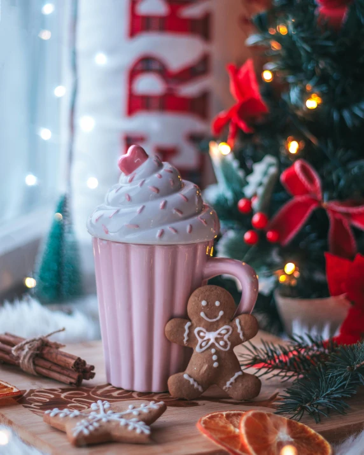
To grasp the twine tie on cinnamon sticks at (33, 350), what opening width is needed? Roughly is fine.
3 cm.
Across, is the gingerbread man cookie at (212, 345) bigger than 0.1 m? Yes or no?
No.
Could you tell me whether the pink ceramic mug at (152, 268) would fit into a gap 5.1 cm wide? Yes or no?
No.
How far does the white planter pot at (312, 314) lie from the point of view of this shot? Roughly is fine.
77 cm.
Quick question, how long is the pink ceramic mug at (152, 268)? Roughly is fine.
17 cm.
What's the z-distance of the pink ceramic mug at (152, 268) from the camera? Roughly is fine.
59 cm.
